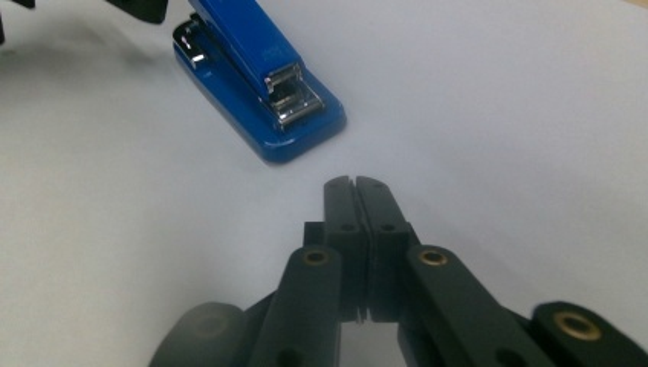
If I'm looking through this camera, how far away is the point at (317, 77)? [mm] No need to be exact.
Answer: 200
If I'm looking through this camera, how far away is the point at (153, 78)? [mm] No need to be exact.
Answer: 210
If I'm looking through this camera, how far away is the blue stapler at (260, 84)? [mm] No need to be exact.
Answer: 152
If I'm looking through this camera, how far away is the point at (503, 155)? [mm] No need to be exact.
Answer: 158
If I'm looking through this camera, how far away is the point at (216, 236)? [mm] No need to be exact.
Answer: 143
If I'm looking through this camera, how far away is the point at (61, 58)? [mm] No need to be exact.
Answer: 229
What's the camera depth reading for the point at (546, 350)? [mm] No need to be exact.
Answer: 52
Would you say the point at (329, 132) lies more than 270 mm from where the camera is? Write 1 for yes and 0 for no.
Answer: 0
